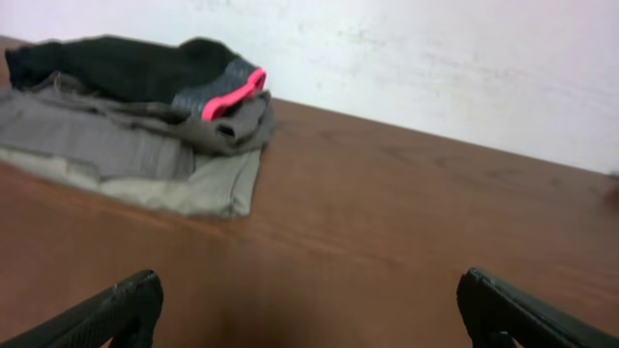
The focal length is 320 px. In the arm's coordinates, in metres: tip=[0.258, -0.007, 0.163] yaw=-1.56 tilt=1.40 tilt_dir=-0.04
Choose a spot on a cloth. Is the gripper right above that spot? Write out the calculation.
Cloth: at (138, 72)
Where the gripper would land: below the image
Offset right in the image ≈ -0.184 m
Offset up in the image ≈ 0.301 m
Image right, in the arm's axes = (cos(yaw), sin(yaw)) = (cos(-1.56), sin(-1.56)) = (0.011, -1.000)
Image up, in the arm's axes = (-sin(yaw), cos(yaw)) = (1.000, 0.011)
Move = offset right × image right + offset up × image up = -0.184 × (0.011, -1.000) + 0.301 × (1.000, 0.011) = (0.299, 0.187) m
Goal = tip + move = (0.258, -0.007) + (0.299, 0.187) = (0.557, 0.180) m
Distance to move = √(0.299² + 0.187²) = 0.353 m
Lined up (within 0.02 m)? 0.353 ≥ 0.02, so no
